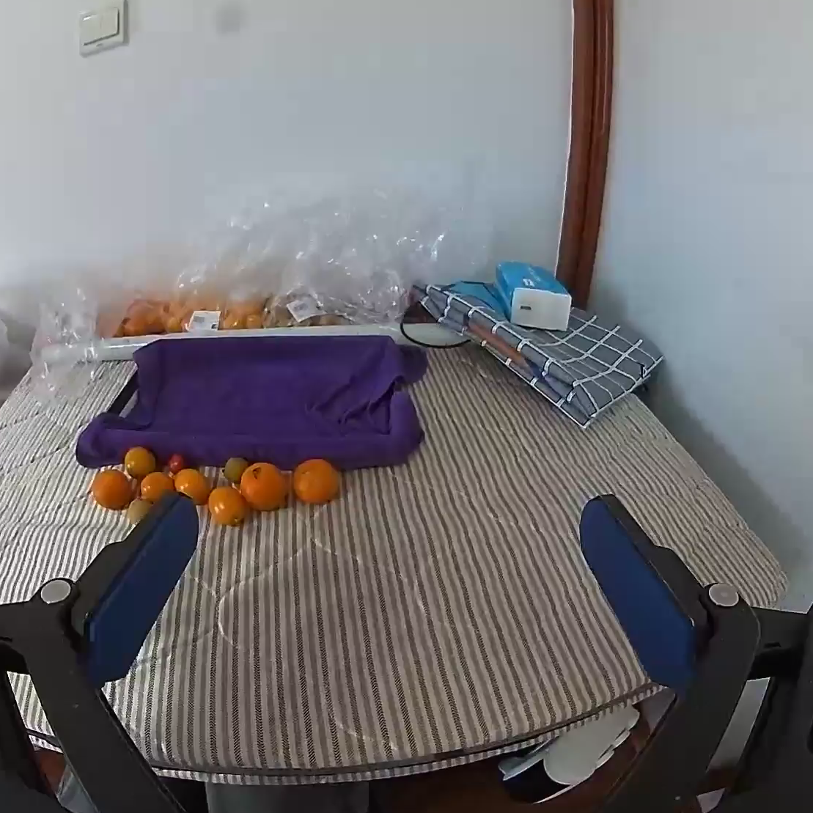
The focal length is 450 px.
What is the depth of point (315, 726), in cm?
22.0
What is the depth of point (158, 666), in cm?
24.3
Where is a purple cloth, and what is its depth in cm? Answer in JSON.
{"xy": [284, 401], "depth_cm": 51.7}
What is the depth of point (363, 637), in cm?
28.2
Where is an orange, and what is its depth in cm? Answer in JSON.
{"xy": [317, 481], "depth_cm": 38.4}
